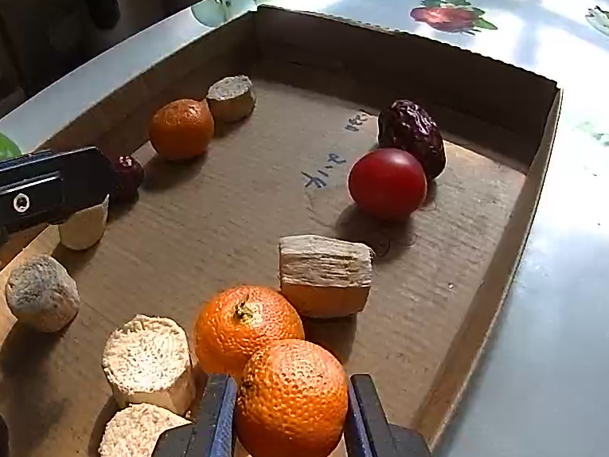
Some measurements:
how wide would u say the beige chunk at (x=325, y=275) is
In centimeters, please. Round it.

I'd put it at 3cm.

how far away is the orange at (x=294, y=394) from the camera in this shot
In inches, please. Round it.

4in, roughly.

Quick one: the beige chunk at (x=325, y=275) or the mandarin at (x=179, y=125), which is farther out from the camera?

Looks like the mandarin.

